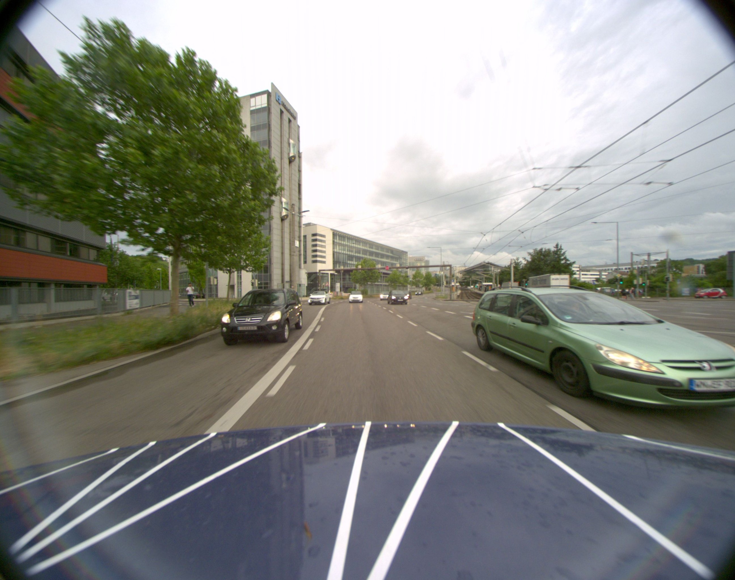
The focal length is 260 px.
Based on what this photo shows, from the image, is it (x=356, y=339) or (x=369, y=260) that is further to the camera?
(x=369, y=260)

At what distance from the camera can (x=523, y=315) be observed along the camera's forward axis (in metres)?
6.15

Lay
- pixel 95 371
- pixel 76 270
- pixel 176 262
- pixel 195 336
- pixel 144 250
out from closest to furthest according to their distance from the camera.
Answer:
pixel 95 371 < pixel 144 250 < pixel 195 336 < pixel 176 262 < pixel 76 270

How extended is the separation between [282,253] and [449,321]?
47506mm

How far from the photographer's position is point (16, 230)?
18773mm

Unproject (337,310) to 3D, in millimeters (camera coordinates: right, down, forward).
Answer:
(-2485, 1342, 20044)

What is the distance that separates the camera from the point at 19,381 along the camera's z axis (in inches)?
188

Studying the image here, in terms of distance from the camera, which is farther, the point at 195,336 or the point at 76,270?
the point at 76,270

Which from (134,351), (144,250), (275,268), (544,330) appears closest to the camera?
(544,330)

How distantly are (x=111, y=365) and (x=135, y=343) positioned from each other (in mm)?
822

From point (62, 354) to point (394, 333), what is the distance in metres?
8.71

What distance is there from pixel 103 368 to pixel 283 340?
395 centimetres

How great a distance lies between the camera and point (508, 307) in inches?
210

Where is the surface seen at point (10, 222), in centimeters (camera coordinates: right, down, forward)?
(-2447, -482, 1763)

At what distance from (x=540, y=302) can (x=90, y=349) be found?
10.0 meters

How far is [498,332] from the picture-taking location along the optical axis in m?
5.37

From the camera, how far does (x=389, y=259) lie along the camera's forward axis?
4156 cm

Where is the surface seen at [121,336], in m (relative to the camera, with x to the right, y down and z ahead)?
(-6.60, 1.17, 6.88)

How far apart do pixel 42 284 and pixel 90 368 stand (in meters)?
26.7

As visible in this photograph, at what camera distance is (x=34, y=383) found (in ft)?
16.1

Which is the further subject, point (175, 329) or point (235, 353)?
point (175, 329)

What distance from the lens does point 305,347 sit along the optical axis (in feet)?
25.1

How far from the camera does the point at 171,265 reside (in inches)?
405
